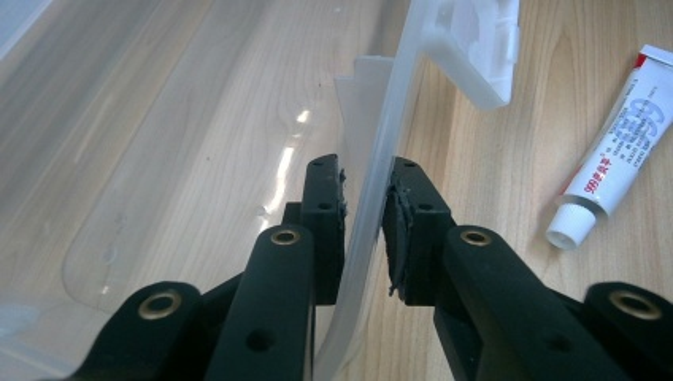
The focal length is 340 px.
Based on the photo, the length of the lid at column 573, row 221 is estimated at 2.0cm.
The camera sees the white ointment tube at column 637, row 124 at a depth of 16.3cm.
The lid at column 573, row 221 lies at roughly 14.9cm from the camera.
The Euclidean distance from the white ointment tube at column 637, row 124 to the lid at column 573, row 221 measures 6.2cm.
